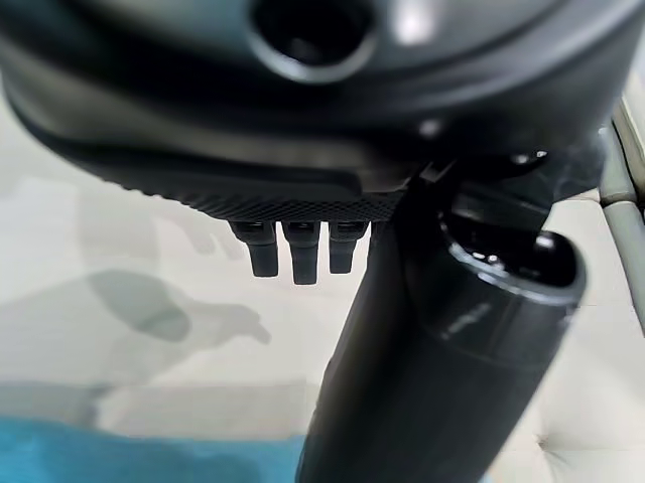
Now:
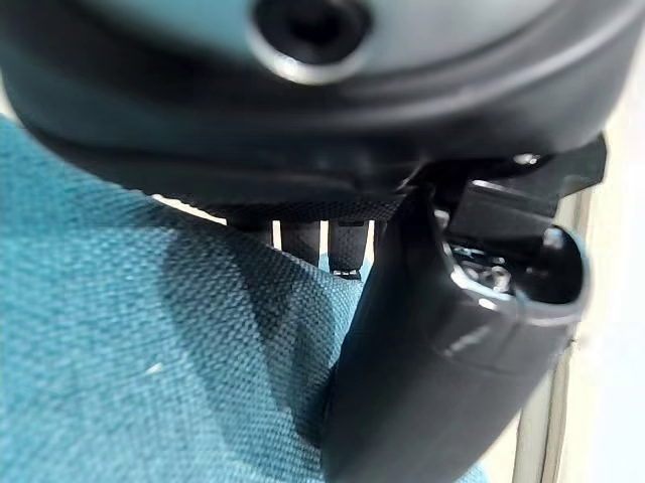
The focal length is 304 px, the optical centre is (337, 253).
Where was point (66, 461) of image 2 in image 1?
out of view
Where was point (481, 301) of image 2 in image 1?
moved
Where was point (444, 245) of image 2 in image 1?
on the gripper
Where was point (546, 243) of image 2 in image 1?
on the gripper
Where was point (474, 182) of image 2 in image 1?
moved
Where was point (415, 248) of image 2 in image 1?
on the gripper
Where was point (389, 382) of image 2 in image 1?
on the gripper
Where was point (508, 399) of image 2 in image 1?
on the gripper
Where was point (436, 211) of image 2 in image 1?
moved
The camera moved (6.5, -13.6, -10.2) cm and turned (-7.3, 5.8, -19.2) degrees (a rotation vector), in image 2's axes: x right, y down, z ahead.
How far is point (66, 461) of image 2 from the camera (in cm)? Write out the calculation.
Same point in image 1: out of view, so can't triangulate
Depth by eye ≈ 6.2 cm
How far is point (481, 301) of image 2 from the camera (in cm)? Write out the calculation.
Same point in image 1: it moved, so can't triangulate
Depth by eye ≈ 5.4 cm
